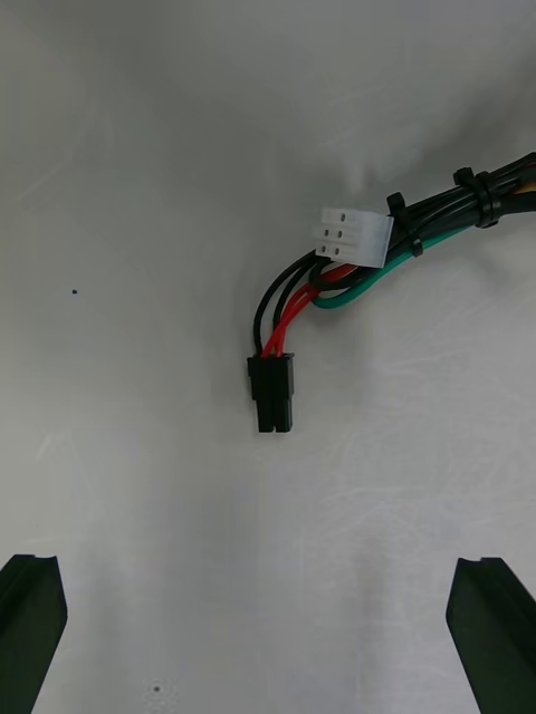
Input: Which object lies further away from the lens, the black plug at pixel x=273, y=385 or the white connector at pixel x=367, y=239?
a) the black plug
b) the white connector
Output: a) the black plug
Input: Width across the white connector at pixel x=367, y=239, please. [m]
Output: 0.014 m
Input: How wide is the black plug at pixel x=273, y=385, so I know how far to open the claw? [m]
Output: 0.014 m
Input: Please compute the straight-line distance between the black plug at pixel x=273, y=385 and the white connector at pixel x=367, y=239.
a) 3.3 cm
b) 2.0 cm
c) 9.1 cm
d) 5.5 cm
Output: d) 5.5 cm
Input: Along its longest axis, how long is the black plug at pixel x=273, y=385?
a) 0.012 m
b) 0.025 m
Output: b) 0.025 m
